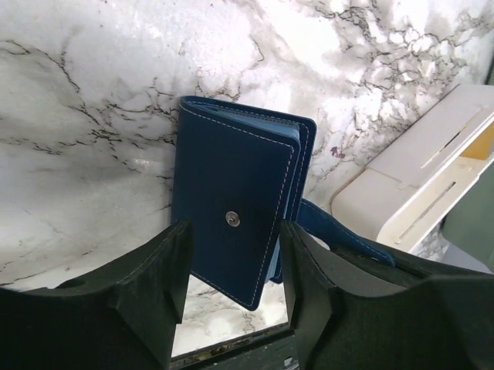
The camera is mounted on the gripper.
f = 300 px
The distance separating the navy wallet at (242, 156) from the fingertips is 3 centimetres.
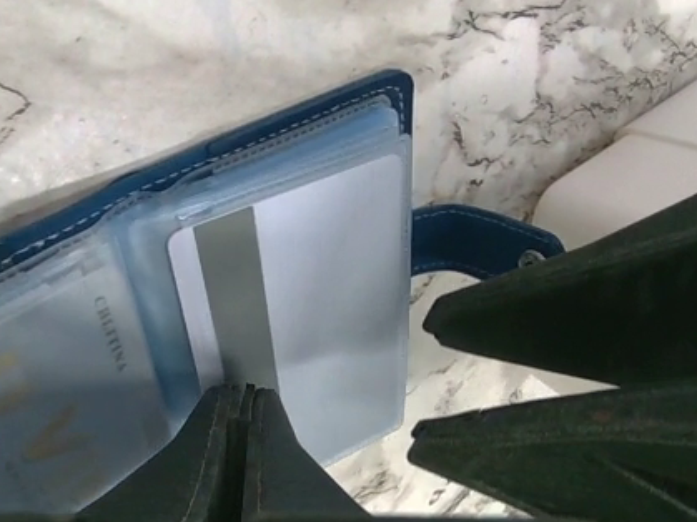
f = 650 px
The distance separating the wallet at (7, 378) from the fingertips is 5 centimetres.
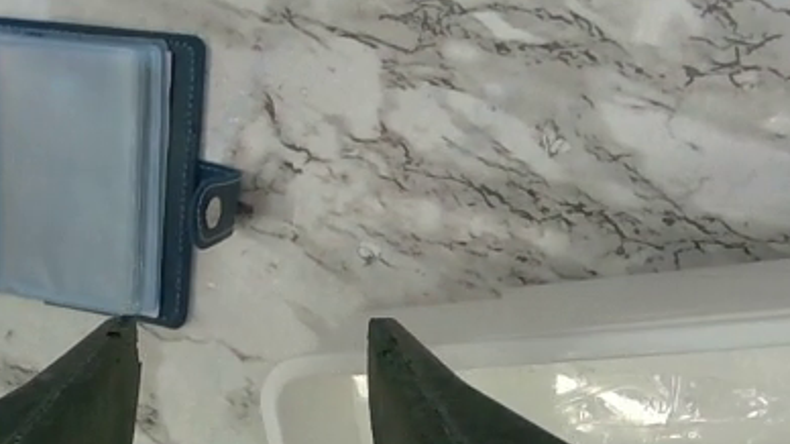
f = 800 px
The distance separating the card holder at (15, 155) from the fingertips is 17 centimetres.
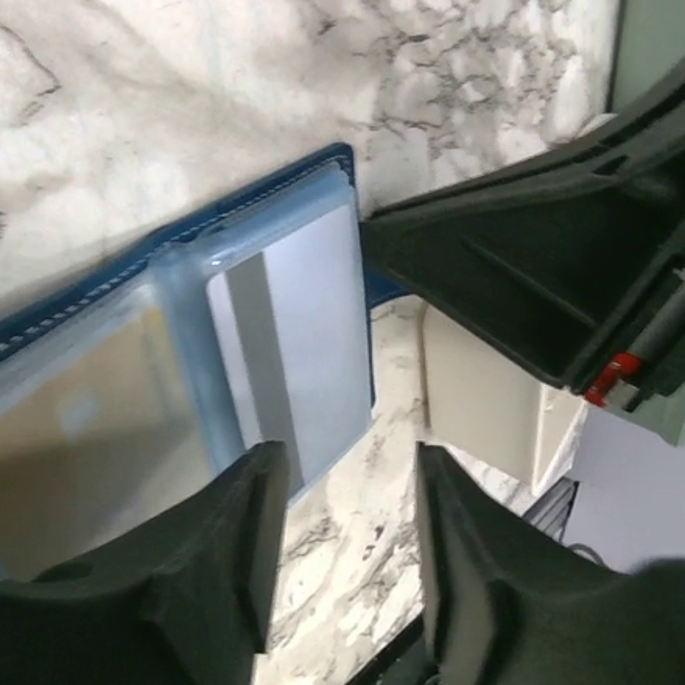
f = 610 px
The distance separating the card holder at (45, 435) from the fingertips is 7 centimetres.
